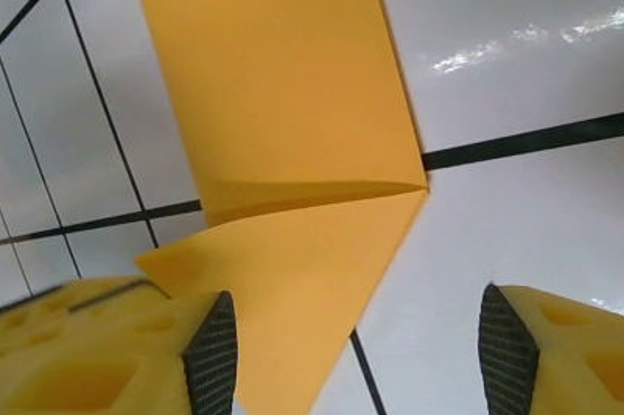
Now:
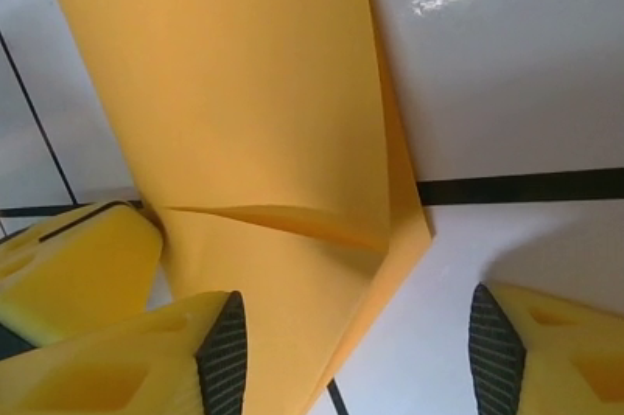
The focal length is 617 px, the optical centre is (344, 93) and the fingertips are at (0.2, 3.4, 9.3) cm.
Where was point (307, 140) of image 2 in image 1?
[344, 133]
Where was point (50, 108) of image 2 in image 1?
[134, 139]
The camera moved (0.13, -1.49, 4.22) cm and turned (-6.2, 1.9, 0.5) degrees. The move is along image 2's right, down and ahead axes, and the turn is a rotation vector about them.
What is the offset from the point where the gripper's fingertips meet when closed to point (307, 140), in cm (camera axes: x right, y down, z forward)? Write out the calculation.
Match in image 1: (344, 133)
Lens distortion: small
Corrected for the turn = (344, 133) rotated by (6.2, -1.9, -0.5) degrees = (324, 66)
Disparity in y = 66 - 140 = -74 px
Pixels from centre = 66 - 93 = -27 px
Depth = (focal length * move down - pixels from centre * move ahead) / disparity = (617 * (-1.49) - (-27) * 4.22) / (-74) = (-919.33 - (-113.94)) / (-74) = -805.39 / (-74) = 10.9 cm
Right of the camera = (x - centre x) * depth / focal length = (307 - 344) * 10.9 / 617 = -0.7 cm
Down from the camera = (y - centre y) * depth / focal length = (140 - 93) * 10.9 / 617 = 0.8 cm
From the fingertips = (right, down, depth) - fingertips = (-0.7, 0.8, 10.9) - (0.2, 3.4, 9.3) = (-0.9, -2.6, 1.6) cm
Between the fingers? no
